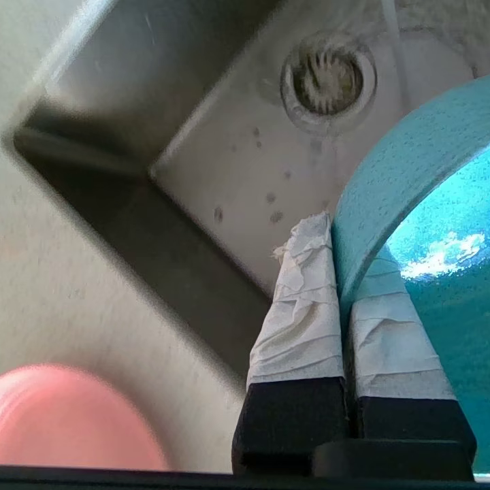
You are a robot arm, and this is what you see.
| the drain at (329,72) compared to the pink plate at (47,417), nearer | The pink plate. |
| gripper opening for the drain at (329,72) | 11.0 cm. |
